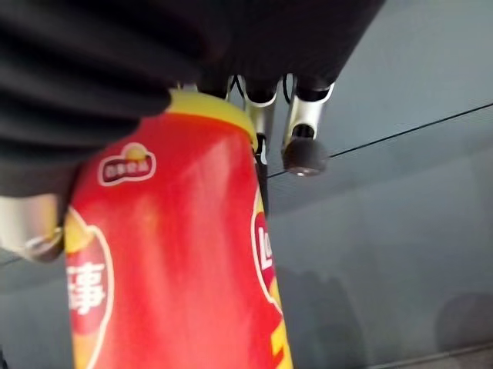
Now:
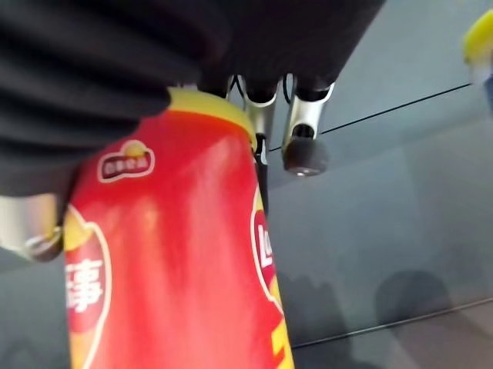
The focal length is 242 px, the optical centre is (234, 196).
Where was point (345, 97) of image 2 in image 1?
[398, 102]
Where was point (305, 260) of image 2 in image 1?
[354, 280]
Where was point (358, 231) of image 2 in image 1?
[415, 249]
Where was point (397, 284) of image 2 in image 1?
[460, 308]
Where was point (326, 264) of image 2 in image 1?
[379, 284]
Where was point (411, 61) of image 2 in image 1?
[472, 63]
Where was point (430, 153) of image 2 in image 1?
out of view
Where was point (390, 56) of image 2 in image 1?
[449, 57]
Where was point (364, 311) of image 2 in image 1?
[422, 337]
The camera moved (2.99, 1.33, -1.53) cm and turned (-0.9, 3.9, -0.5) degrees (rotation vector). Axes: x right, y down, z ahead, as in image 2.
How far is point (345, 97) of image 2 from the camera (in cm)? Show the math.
Match in image 1: (398, 102)
Lens distortion: small
With the camera's turn undone = (398, 102) rotated by (0.9, -3.9, 0.5) degrees = (377, 103)
Parallax in x = 377 - 345 = 32 px
Pixels from centre = 377 - 234 = 143 px
Depth = (focal length × move right - pixels from centre × move ahead) / parallax = (242 × 2.99 - 143 × (-1.53)) / 32 = (723.58 - (-218.79)) / 32 = 942.37 / 32 = 29.4 cm
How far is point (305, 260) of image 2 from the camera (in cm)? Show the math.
Match in image 1: (354, 280)
Lens distortion: small
With the camera's turn undone = (354, 280) rotated by (0.9, -3.9, 0.5) degrees = (333, 274)
Parallax in x = 333 - 305 = 28 px
Pixels from centre = 333 - 234 = 99 px
Depth = (focal length × move right - pixels from centre × move ahead) / parallax = (242 × 2.99 - 99 × (-1.53)) / 28 = (723.58 - (-151.47)) / 28 = 875.05 / 28 = 31.3 cm
